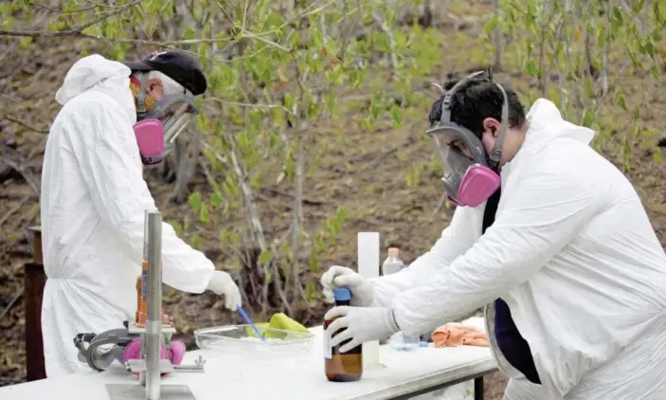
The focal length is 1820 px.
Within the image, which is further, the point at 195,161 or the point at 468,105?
the point at 195,161

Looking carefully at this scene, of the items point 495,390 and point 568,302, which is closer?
point 568,302

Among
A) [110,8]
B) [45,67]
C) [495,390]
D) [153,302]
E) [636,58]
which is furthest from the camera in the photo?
[45,67]

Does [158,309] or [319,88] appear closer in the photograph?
[158,309]

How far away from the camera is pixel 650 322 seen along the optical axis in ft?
14.2

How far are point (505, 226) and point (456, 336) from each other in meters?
1.45

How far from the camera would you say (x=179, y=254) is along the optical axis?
16.7 feet

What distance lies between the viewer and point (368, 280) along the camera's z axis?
17.3ft

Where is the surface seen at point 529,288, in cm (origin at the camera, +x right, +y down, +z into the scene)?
(47, 21, 438)

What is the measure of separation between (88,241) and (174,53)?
2.29 feet

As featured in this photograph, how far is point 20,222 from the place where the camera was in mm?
12961

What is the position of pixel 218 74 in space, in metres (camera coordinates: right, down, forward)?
(-0.55, -0.60, 8.72)

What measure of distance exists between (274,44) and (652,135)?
17.6 ft

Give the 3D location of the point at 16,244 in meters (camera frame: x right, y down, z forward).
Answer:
(-2.19, 0.31, 12.62)

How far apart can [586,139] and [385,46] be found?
444 centimetres

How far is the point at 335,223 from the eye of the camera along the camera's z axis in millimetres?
9539

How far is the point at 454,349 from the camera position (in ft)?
18.3

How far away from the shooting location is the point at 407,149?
14977 mm

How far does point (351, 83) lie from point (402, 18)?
6.77 m

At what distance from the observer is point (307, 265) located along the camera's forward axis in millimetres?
12586

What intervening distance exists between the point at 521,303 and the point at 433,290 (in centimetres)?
21

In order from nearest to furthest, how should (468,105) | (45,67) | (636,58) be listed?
(468,105), (636,58), (45,67)

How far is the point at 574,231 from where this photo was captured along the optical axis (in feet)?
14.0
